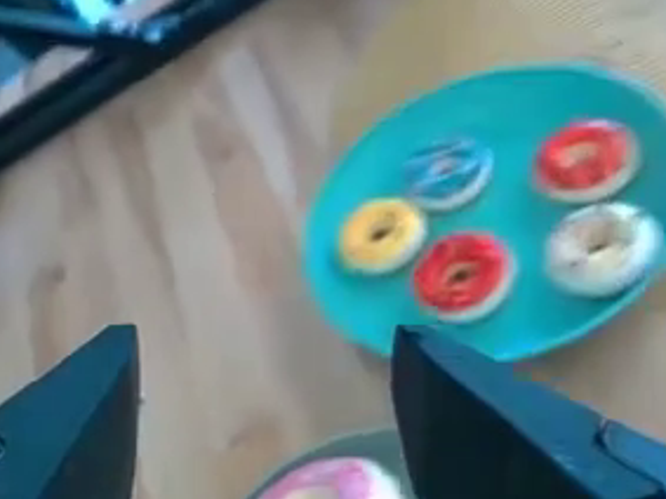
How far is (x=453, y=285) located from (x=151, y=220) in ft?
0.884

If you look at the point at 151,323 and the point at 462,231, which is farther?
the point at 151,323

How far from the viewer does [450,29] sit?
56.2 cm

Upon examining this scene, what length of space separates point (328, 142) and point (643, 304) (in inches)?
9.51

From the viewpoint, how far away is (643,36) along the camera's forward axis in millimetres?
478

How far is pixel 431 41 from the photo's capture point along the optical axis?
1.849ft

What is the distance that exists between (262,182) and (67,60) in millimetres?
358

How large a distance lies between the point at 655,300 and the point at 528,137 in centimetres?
12.4

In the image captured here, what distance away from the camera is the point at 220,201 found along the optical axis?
555 millimetres

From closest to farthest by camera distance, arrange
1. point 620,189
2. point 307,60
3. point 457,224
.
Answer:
point 620,189 < point 457,224 < point 307,60

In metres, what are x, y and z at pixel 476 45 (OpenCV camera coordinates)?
(0.095, -0.137, 0.537)

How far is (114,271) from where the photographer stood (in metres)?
0.557

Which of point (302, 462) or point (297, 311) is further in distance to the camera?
point (297, 311)

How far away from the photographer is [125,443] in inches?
3.54

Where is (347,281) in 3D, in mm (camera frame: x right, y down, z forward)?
(7, 18, 444)

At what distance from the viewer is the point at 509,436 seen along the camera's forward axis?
78 mm

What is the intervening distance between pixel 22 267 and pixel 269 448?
12.48 inches

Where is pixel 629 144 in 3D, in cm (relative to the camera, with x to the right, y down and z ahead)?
(14.5, -5.2, 40.8)

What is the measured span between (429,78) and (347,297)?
18.5 cm

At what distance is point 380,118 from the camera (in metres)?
0.535

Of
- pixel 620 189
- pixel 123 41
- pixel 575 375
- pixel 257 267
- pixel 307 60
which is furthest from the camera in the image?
pixel 123 41

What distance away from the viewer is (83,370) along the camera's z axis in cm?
8.5
